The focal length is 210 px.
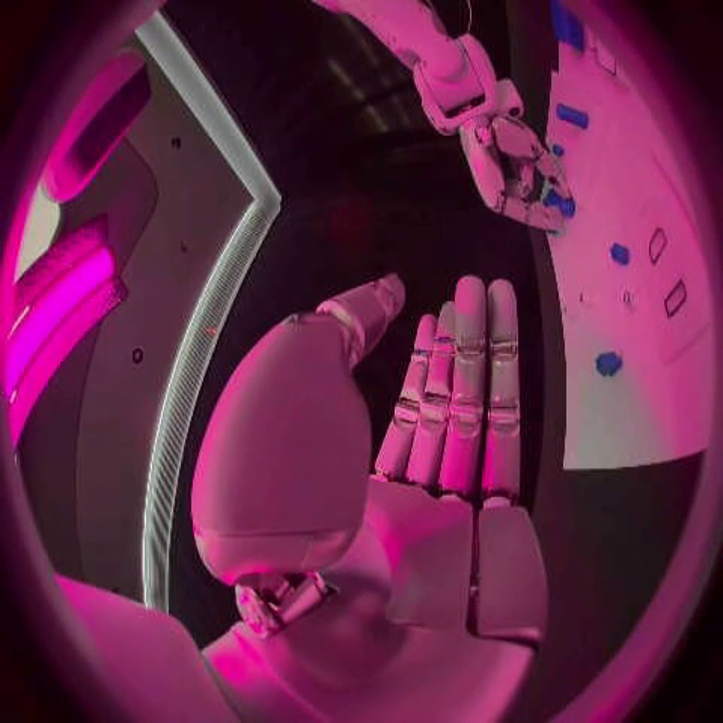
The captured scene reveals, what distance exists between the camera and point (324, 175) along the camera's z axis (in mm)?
1295

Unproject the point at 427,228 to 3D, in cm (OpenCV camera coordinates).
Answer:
(27.0, -47.6, 80.1)

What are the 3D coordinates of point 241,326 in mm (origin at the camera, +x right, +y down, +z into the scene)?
(-785, -187, 1142)

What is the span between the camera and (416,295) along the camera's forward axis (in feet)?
2.413

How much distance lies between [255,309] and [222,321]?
0.380 meters

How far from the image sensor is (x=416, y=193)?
88.4 cm

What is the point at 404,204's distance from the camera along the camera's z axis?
894 mm

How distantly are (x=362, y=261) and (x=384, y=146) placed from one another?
31.13 inches

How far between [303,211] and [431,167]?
0.870 metres

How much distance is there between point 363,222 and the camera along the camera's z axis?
0.961 m

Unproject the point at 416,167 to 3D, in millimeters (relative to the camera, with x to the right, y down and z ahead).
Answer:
(290, -896, 942)

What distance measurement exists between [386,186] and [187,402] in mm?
1682

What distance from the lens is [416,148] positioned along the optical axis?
100.2 cm

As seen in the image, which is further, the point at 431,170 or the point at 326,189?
the point at 326,189

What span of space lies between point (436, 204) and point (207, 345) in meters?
1.567

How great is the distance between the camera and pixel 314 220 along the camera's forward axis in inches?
45.21

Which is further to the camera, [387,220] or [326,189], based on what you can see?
[326,189]

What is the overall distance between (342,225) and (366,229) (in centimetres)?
17.3

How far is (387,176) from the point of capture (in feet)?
3.293

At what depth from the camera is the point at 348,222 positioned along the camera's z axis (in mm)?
1008
